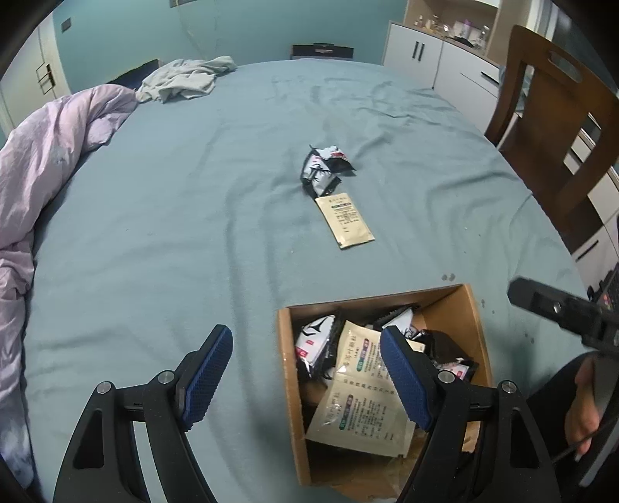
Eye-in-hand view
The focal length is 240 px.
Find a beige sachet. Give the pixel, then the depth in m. (345, 221), 0.283 meters
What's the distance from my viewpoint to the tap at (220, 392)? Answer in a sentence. I'd need a view that shows the tap, and this one doesn't.
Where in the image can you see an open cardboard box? (288, 372)
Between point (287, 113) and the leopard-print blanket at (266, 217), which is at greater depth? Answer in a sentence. The camera can't see the leopard-print blanket from here.
